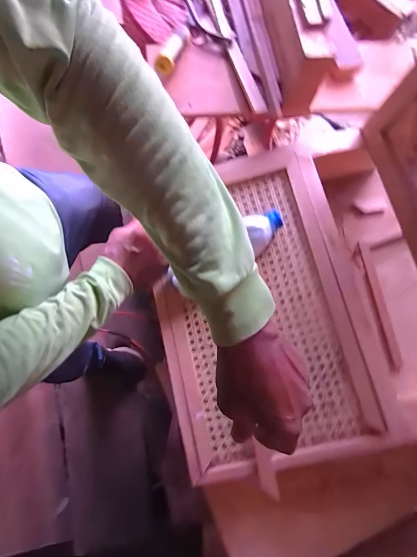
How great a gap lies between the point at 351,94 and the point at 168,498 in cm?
138.2

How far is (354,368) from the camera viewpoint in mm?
435

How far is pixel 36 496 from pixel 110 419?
384mm

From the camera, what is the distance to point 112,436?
4.591 feet

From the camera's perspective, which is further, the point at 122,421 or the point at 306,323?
the point at 122,421

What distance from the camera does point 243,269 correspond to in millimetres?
227

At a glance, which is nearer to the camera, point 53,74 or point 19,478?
point 53,74

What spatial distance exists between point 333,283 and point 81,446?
1.393 meters

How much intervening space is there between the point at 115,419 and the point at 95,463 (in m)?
0.203

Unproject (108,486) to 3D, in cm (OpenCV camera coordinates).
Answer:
(-40.5, 84.0, 121.1)

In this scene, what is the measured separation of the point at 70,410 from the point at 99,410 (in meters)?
0.139

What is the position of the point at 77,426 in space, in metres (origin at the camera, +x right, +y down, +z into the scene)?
(-0.622, 0.703, 1.425)

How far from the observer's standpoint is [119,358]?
1223mm

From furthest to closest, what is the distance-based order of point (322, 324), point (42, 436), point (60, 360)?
1. point (42, 436)
2. point (322, 324)
3. point (60, 360)

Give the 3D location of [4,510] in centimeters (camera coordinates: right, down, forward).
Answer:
(-80.4, 91.3, 118.1)

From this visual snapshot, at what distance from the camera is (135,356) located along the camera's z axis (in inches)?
48.74

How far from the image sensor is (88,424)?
1436 millimetres

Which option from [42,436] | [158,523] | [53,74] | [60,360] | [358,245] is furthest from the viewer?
[42,436]

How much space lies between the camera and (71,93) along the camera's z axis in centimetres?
19.2

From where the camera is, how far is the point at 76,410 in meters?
1.481

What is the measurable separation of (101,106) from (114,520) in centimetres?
137.0

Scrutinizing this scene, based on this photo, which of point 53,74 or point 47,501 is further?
point 47,501

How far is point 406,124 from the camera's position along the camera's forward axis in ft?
1.408
